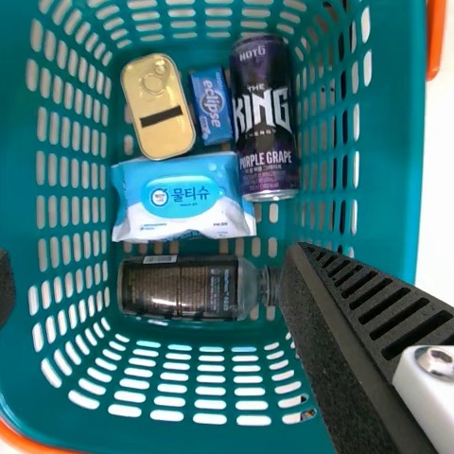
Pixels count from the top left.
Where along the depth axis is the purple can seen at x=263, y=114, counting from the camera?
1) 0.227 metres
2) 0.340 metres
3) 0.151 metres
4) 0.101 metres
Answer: 2
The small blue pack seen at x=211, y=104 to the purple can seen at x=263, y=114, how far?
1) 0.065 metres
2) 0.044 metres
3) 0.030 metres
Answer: 1
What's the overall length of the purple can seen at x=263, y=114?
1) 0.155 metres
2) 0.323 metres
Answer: 1
